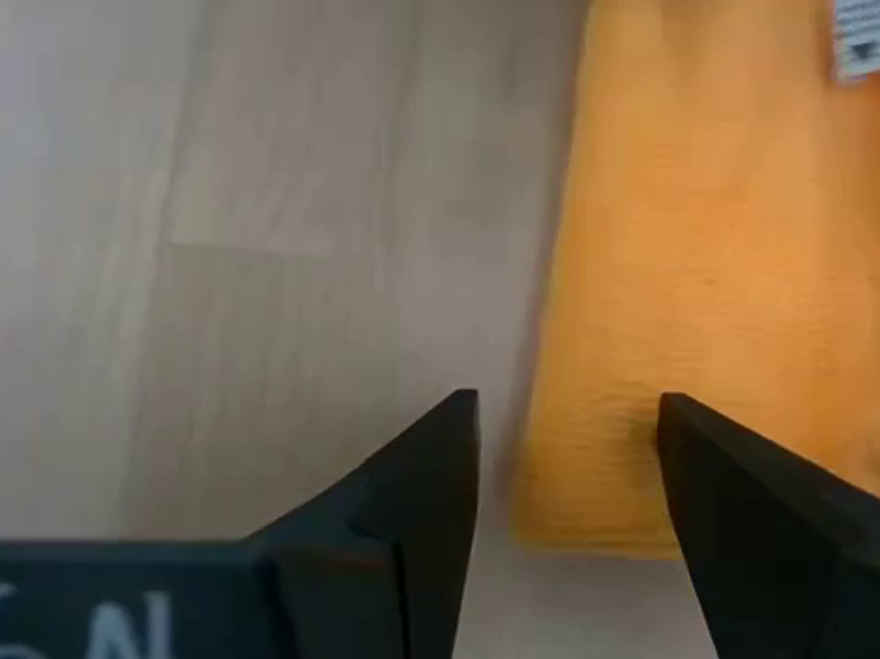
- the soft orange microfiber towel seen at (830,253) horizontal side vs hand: right
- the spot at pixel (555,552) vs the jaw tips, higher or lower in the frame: lower
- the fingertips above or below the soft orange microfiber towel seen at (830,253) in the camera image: below
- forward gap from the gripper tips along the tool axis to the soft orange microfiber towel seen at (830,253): 3 cm
